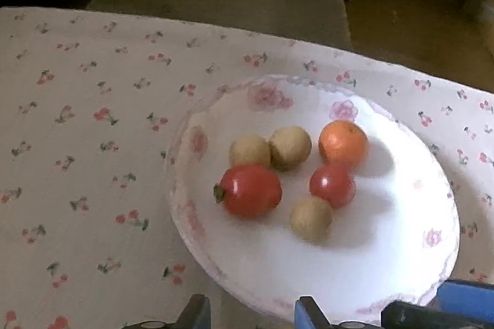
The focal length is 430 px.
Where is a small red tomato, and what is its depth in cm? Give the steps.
Position in the image: (248, 191)
Opposite edges: (225, 171), (273, 208)
Apparent span = √((273 - 225)² + (208 - 171)²) = 61 px
Actual span ≈ 3.5 cm
Depth = focal length × actual span / apparent span = 430 × 3.5 / 61 = 24.7 cm
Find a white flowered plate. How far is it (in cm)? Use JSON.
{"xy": [391, 245], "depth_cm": 26.4}
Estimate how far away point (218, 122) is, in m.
0.272
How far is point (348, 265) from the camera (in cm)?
25.2
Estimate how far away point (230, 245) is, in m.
0.237
